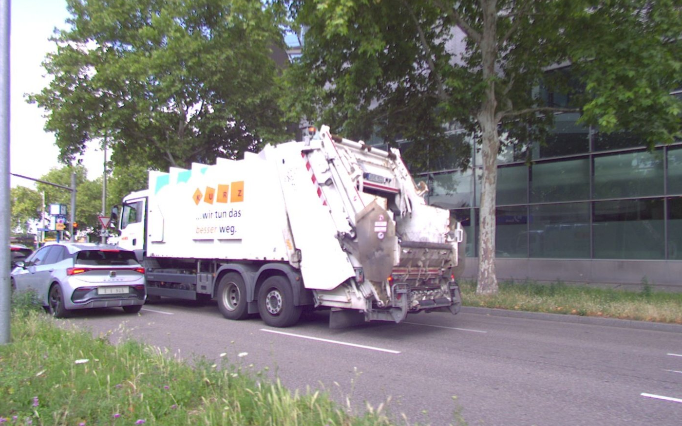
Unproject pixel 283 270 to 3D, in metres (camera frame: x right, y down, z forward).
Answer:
(-1.32, 1.30, 11.04)

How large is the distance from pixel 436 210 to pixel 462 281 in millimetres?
1097

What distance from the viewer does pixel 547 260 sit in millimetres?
7742

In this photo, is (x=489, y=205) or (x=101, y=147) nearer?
(x=489, y=205)

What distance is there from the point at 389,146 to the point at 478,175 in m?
1.72

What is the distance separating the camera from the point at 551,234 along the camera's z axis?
324 inches

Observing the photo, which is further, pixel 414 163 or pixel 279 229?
pixel 279 229

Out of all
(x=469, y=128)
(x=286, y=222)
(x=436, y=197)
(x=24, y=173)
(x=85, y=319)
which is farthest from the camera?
(x=24, y=173)

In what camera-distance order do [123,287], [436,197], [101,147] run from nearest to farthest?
[436,197], [123,287], [101,147]

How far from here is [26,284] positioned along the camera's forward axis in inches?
477

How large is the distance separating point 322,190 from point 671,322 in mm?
7653

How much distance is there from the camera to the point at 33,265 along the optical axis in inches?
485

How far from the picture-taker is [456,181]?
6.96m

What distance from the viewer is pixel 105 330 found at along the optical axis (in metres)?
8.21

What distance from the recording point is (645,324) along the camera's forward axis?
1020cm

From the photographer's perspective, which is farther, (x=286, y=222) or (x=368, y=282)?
(x=286, y=222)

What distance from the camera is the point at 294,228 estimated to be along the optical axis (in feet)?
29.1

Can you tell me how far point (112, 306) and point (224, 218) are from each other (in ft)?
10.1

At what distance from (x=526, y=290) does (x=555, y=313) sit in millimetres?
688

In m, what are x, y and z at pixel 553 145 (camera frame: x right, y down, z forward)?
(5.60, -1.73, 13.13)

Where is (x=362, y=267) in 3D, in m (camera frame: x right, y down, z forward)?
(0.38, 0.96, 8.71)

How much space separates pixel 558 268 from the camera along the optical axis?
26.5 feet

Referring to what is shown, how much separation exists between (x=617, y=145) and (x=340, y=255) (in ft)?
69.1
